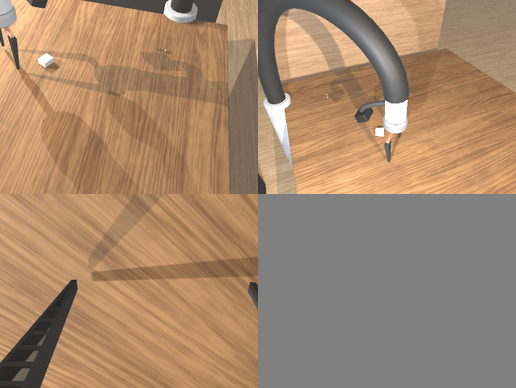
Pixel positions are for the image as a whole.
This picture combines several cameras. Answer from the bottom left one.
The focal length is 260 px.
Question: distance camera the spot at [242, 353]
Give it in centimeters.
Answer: around 17.4 centimeters

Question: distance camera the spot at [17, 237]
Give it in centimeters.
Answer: around 12.8 centimeters

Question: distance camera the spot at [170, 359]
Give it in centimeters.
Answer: around 17.8 centimeters

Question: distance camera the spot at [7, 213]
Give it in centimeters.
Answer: around 12.1 centimeters

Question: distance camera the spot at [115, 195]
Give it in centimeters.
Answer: around 11.3 centimeters

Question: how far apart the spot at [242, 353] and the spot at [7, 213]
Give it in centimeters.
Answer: around 16.2 centimeters

